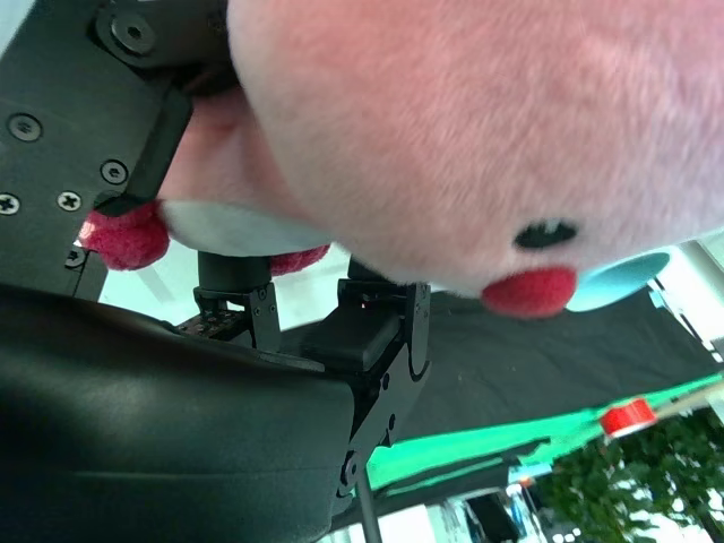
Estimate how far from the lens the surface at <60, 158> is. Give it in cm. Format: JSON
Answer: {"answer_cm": 5.9}
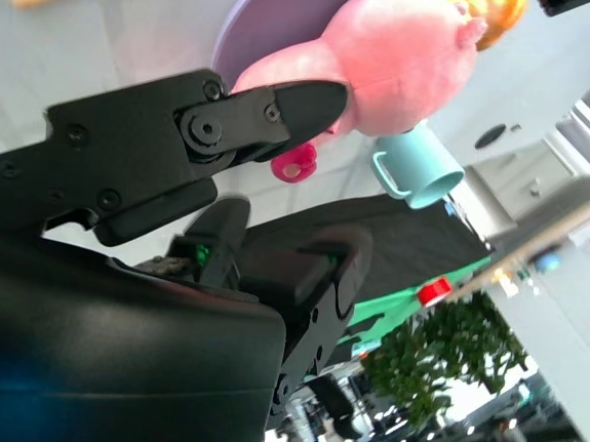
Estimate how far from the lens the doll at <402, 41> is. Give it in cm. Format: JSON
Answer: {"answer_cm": 25.6}
